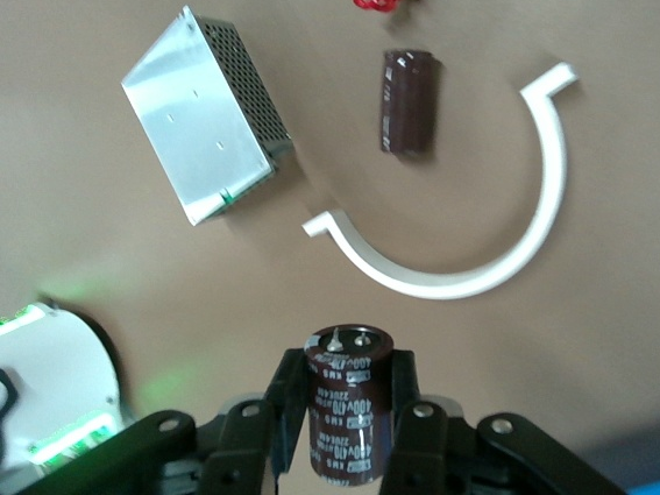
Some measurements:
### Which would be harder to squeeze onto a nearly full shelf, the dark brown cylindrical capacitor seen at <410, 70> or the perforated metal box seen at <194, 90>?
the perforated metal box

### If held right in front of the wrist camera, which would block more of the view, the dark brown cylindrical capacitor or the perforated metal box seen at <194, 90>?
the perforated metal box

